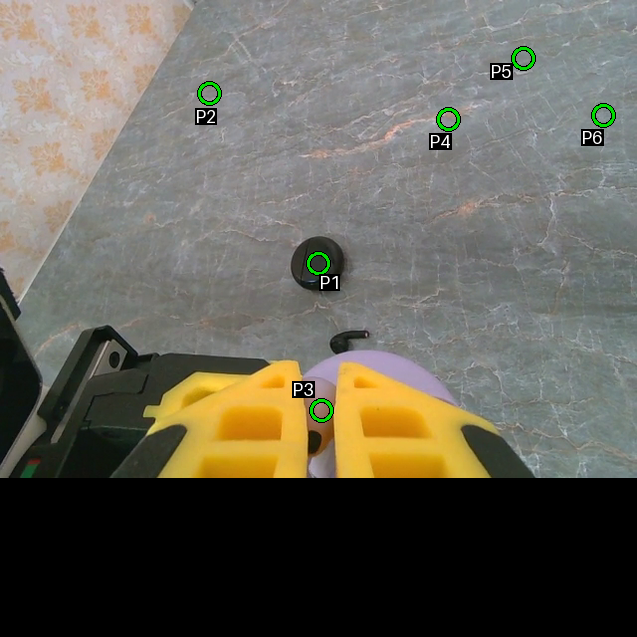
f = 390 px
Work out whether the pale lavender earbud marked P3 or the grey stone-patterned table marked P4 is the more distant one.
The grey stone-patterned table.

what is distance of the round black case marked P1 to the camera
0.338 m.

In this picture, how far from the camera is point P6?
0.304 m.

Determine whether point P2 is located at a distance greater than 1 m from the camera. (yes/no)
No.

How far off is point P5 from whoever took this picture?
0.355 m.

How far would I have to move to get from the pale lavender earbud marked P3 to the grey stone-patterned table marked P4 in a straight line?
0.336 m.

